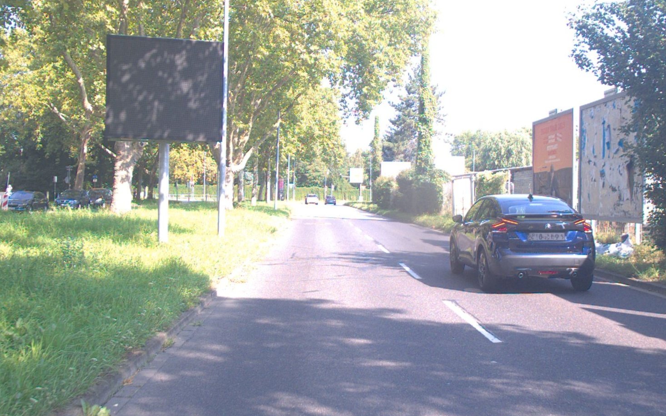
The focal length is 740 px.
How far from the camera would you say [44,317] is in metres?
6.46

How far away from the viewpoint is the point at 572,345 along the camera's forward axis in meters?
7.22

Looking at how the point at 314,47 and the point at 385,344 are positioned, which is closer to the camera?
the point at 385,344

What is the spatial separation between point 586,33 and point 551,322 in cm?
681

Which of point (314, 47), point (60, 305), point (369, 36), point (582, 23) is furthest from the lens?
point (369, 36)

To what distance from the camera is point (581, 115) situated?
18713 mm

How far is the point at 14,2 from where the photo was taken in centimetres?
1512

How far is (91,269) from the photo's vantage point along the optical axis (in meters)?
10.0

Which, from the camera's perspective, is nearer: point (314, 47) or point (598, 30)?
point (598, 30)

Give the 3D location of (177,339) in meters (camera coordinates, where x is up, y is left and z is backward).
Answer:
(-1.27, 1.58, -7.52)

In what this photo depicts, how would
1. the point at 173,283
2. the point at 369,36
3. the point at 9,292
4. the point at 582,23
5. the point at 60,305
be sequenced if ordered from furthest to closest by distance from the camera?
the point at 369,36
the point at 582,23
the point at 173,283
the point at 9,292
the point at 60,305

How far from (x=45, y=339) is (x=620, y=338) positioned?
5.48 meters

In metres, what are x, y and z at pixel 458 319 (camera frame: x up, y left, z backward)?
(-1.27, -1.49, -8.77)

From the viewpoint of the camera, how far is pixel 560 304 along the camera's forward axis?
32.5ft

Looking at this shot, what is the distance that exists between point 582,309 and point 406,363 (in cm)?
398

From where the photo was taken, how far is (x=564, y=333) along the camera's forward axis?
800 centimetres

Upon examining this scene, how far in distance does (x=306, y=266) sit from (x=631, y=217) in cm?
710

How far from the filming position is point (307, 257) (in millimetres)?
17536

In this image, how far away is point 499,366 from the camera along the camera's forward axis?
21.2 ft

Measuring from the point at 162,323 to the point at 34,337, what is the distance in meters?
2.16

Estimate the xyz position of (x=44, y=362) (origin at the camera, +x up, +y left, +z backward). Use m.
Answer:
(-1.02, 1.99, -5.13)

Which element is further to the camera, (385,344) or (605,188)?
(605,188)

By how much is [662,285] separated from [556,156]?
9.59m
